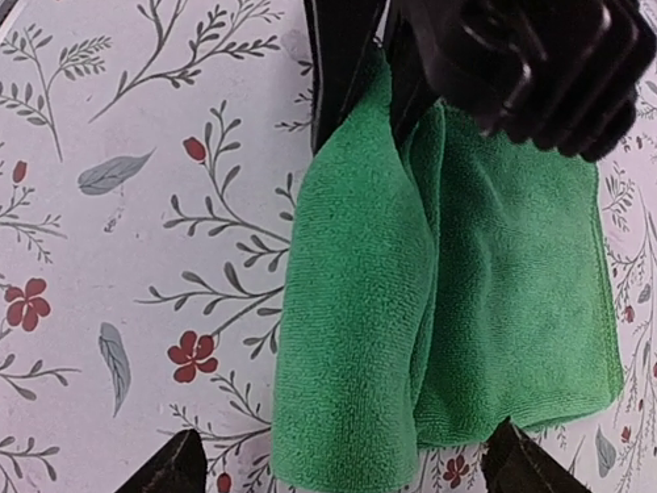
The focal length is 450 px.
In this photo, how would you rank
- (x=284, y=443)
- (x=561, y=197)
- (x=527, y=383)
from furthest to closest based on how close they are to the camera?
(x=561, y=197), (x=527, y=383), (x=284, y=443)

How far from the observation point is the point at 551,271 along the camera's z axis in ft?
0.65

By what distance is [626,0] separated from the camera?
4.2 centimetres

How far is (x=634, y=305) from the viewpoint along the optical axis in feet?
0.80

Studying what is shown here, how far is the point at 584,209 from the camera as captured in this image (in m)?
0.22

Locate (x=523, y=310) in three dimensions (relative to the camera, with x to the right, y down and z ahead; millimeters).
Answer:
(88, 30, 187)

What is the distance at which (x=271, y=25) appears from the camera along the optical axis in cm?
18.9

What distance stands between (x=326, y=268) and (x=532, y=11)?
3.76 inches

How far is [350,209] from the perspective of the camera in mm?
133

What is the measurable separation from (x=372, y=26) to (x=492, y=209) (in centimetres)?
10.6

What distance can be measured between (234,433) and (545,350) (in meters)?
0.14

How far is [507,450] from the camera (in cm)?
8.3

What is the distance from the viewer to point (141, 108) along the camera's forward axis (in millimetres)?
161

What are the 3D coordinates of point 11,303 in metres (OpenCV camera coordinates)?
(-0.112, 0.021, 0.130)

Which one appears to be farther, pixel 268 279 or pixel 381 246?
pixel 268 279

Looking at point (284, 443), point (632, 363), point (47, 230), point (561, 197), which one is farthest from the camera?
point (632, 363)

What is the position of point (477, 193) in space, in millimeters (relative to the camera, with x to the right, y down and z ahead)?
(65, -23, 187)

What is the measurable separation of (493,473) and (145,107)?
17.0 centimetres

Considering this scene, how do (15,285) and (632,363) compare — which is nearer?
(15,285)

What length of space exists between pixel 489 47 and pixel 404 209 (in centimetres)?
9.3

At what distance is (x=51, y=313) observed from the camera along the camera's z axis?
135 millimetres

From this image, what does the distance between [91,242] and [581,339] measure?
0.22m

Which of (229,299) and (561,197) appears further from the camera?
(561,197)
